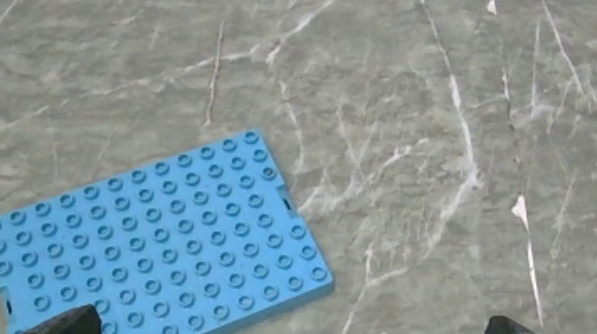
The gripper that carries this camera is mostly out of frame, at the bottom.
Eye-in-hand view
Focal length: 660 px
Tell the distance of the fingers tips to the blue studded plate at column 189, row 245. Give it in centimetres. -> Something like 27.7 cm.
